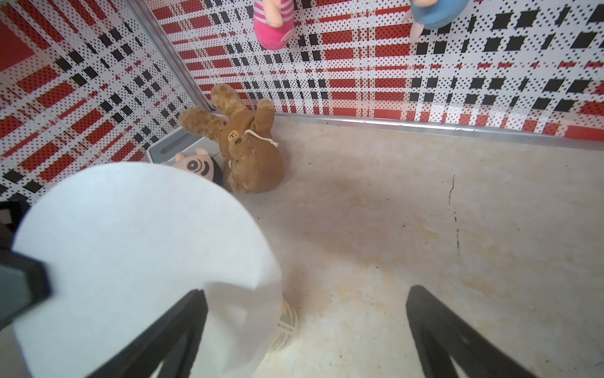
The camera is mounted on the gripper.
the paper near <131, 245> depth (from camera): 9cm
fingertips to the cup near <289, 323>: 21cm
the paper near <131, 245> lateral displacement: 8cm to the left
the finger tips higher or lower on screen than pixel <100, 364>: higher
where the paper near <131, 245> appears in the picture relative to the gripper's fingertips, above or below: above
